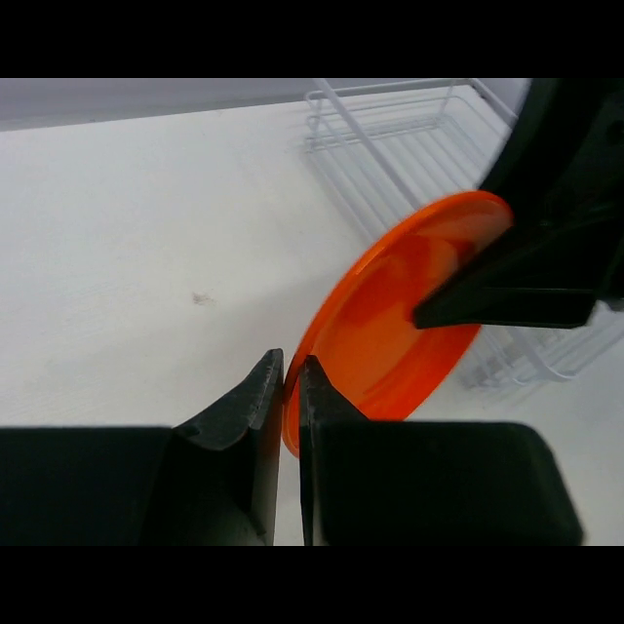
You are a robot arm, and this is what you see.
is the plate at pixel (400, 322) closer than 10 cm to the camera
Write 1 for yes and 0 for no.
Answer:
0
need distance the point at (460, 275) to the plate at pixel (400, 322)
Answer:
3.9 cm.
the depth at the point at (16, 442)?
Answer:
3.3 cm.
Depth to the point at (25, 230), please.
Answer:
35.0 cm.
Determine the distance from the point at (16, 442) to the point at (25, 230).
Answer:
40.7 cm.
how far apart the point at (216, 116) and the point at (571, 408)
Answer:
54.8 cm.
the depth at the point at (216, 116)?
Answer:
48.6 cm.
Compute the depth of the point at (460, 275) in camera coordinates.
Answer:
17.5 cm.
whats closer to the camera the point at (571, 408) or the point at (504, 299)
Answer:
The point at (504, 299).
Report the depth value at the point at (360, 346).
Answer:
18.8 cm.
